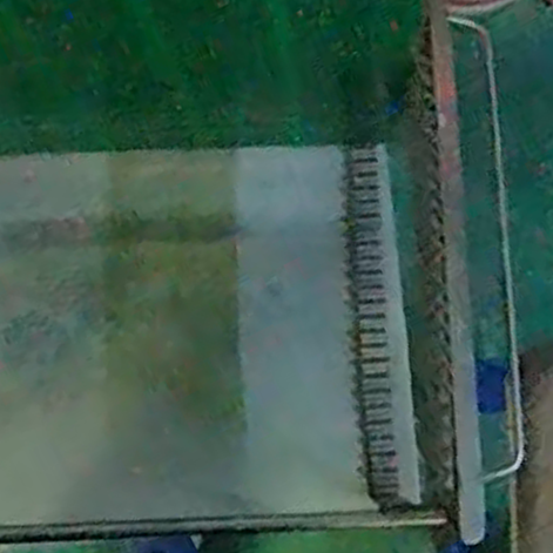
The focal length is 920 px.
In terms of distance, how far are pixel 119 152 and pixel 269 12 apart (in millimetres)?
208

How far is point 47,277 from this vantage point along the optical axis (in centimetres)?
90.4

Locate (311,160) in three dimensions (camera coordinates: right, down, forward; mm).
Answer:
(34, -112, 892)

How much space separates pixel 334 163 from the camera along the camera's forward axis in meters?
0.89

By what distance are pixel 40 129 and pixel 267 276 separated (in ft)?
0.83

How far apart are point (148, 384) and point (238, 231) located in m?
0.17

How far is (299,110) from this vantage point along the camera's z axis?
0.88 metres

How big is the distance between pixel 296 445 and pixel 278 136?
29.3 centimetres

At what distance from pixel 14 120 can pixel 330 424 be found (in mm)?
403

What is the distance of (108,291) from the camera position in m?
0.90

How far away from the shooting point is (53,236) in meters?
0.91

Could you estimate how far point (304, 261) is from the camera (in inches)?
34.69

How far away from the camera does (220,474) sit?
33.09 inches

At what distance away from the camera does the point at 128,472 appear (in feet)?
2.76

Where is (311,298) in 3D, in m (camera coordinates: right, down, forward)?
(0.033, 0.021, 0.872)

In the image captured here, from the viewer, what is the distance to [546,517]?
89.3 centimetres

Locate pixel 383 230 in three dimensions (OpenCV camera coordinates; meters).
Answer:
(0.101, -0.043, 0.871)

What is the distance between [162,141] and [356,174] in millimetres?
188
